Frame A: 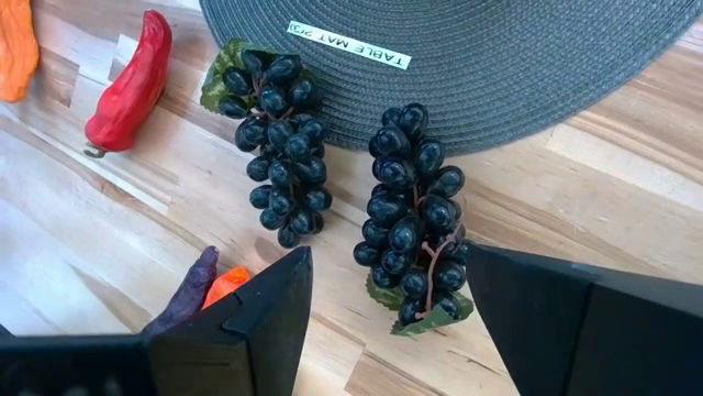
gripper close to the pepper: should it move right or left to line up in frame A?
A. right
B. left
B. left
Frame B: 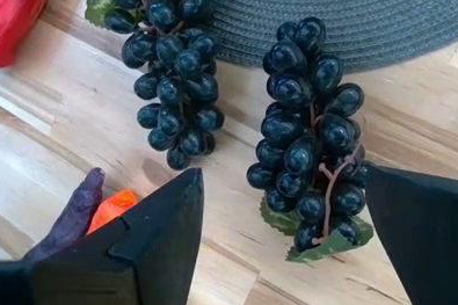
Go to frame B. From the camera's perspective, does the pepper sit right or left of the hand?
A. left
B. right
A. left
